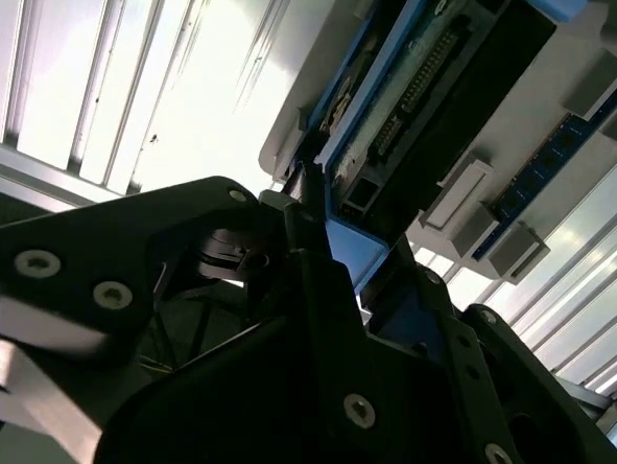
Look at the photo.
Input: Compute the depth difference, the surface at <508, 352> minus the surface at <9, 339>. (Unit: metres) Answer in JSON.
Output: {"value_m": 0.044}
Input: Tell me how far it is between the surface at <508, 352> and the surface at <9, 339>. (Unit: metres) Answer in JSON.
Output: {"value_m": 0.106}
Input: From the camera's viewpoint, is the surface at <396, 355> closer in than the surface at <15, 152>? Answer in JSON.
Output: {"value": true}
Input: I'd like the distance from the camera to the surface at <353, 386>. (Unit: metres) Answer in JSON.
Output: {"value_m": 0.067}
Input: Compare the depth of the surface at <537, 231> and the surface at <44, 349>; which is closer to the camera? Answer in JSON.
Output: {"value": "surface at <44, 349>"}
Input: Tell me how far it is between the surface at <353, 386> and the surface at <537, 231>. (Unit: metres) Answer in JSON.
Output: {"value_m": 0.279}
Input: I need the actual distance from the surface at <44, 349> to the surface at <15, 152>, not the on-screen one. (Unit: metres) Answer in JSON.
Output: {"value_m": 0.264}
